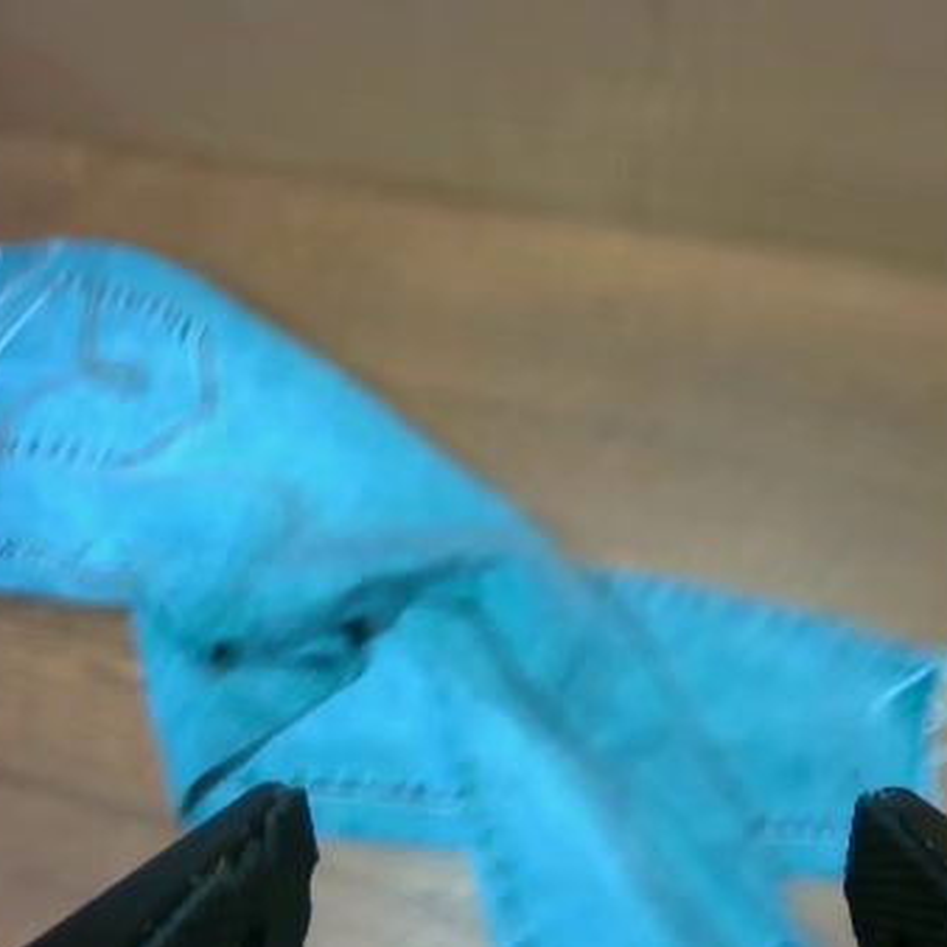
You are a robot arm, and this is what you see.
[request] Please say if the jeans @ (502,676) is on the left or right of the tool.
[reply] left
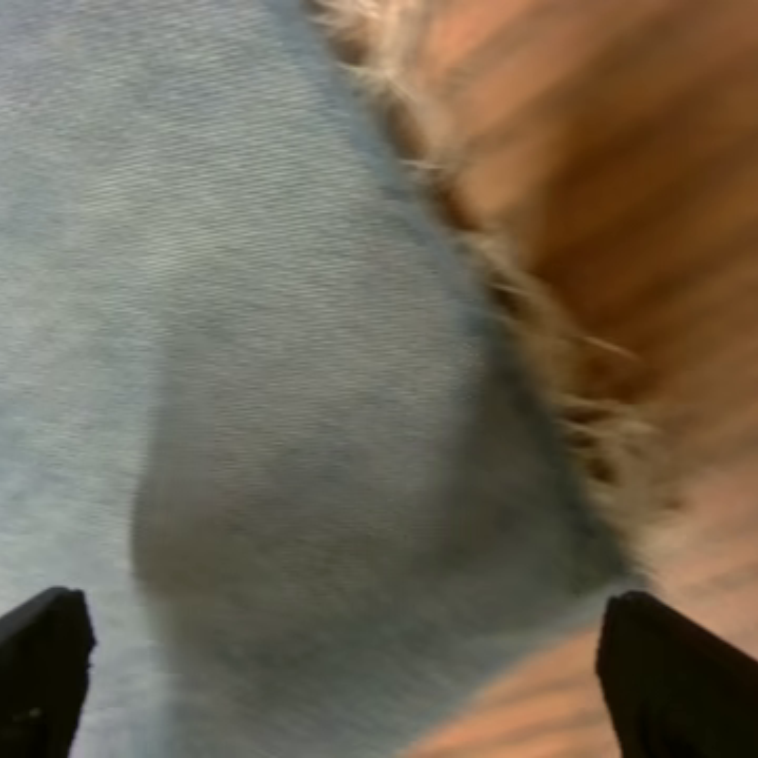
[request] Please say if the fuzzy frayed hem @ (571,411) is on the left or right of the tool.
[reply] right
